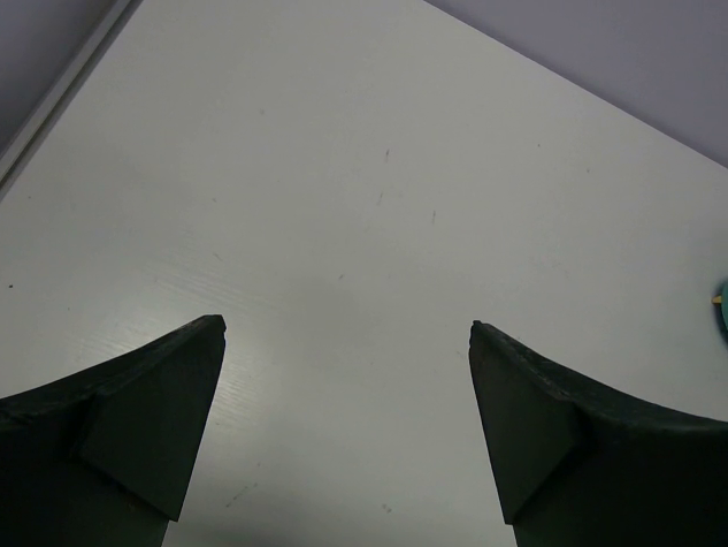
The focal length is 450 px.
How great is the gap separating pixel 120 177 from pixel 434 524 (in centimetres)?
41.7

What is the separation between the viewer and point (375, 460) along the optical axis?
0.397m

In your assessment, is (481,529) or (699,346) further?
(699,346)

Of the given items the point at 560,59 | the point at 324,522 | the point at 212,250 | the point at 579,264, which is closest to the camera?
the point at 324,522

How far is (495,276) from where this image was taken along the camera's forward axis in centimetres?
50.2

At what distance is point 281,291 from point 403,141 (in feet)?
0.759

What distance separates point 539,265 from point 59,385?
51.5 centimetres

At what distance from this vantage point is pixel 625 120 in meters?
0.671

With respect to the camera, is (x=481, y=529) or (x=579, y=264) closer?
(x=481, y=529)

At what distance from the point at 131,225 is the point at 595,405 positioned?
40.3 centimetres

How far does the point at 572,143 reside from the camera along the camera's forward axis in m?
0.615

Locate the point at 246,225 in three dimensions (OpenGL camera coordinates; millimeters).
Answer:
(-111, 45, -426)

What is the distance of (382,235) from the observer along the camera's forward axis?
47.1 cm

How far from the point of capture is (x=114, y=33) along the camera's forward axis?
0.447 meters

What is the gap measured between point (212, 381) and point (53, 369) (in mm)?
279

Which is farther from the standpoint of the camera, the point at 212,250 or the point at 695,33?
the point at 695,33

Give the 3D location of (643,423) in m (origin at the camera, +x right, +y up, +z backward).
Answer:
(0.040, -0.021, -0.064)

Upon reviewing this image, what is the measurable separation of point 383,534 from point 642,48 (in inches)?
26.07

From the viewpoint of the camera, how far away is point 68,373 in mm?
342

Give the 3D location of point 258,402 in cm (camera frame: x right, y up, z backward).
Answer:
(-9.0, -10.9, -38.0)

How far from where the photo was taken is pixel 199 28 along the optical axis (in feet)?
1.567

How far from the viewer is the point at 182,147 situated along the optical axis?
0.429 meters

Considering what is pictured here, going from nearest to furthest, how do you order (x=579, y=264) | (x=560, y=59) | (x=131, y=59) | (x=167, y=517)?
(x=167, y=517) < (x=131, y=59) < (x=579, y=264) < (x=560, y=59)
